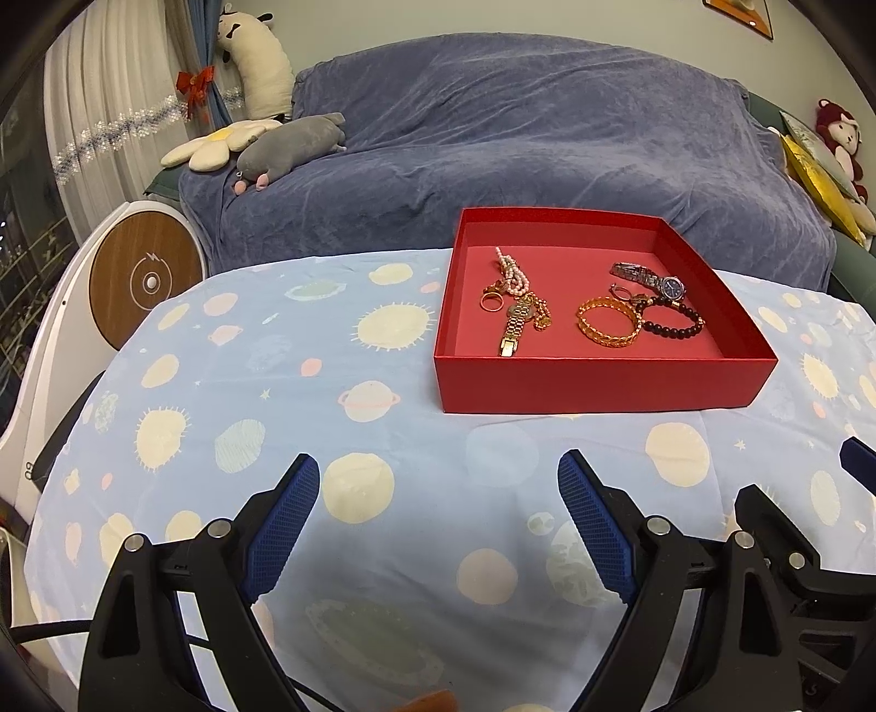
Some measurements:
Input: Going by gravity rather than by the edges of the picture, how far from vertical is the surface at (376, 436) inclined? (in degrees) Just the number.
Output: 90
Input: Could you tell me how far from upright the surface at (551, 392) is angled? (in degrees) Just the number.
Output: 0
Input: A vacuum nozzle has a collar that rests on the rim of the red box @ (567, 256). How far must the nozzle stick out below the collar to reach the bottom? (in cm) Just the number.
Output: 4.7
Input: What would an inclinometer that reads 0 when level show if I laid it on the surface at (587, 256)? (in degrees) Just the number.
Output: 4
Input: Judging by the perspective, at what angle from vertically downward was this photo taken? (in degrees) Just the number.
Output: 47
